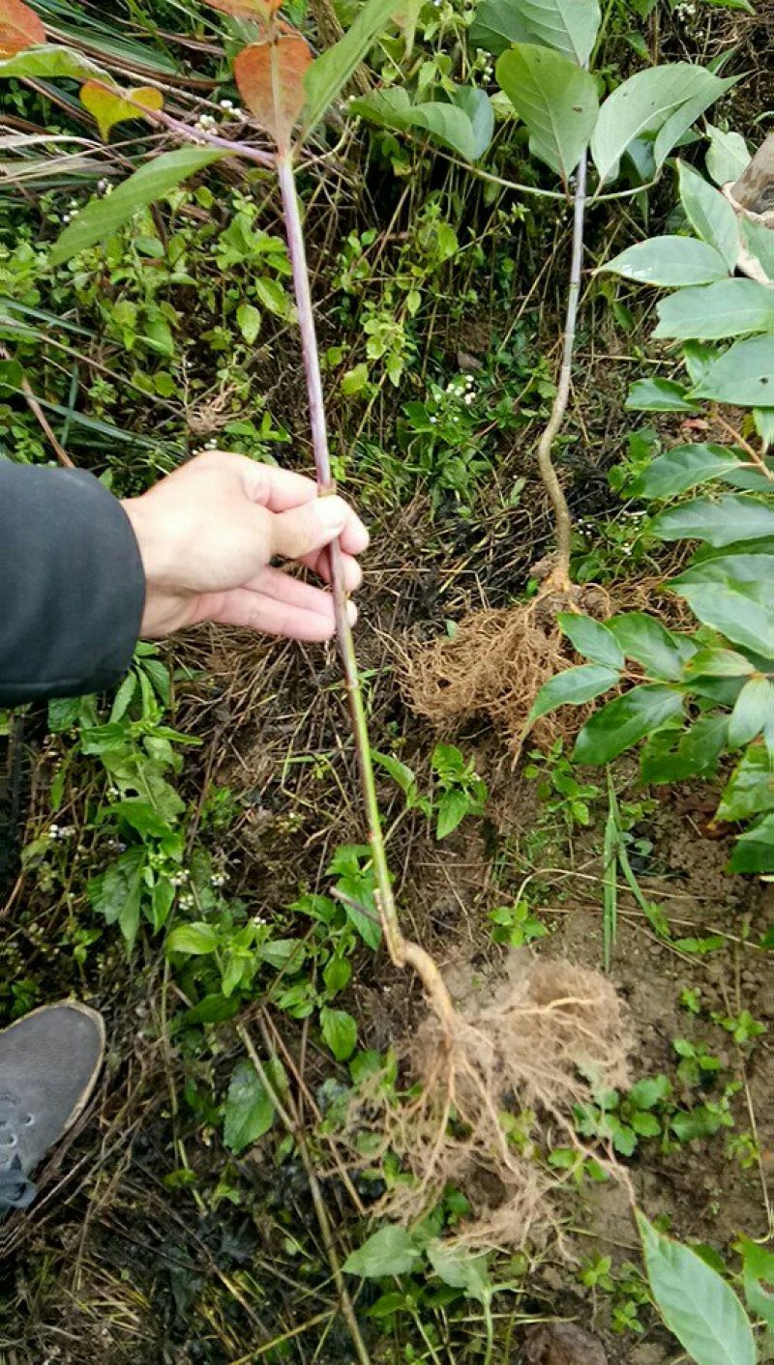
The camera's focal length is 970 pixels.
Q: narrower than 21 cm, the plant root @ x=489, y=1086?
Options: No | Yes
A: Yes
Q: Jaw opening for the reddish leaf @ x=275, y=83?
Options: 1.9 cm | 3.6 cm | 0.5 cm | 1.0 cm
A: 3.6 cm
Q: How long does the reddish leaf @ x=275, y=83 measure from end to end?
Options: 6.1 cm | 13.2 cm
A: 6.1 cm
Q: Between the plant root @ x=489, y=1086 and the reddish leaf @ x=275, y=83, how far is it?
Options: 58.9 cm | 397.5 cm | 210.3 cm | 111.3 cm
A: 58.9 cm
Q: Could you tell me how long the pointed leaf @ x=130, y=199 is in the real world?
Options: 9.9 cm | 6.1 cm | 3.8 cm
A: 9.9 cm
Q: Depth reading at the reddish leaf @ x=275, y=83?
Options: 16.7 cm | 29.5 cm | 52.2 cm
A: 52.2 cm
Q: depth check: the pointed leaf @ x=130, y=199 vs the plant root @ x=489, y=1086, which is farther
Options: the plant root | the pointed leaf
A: the plant root
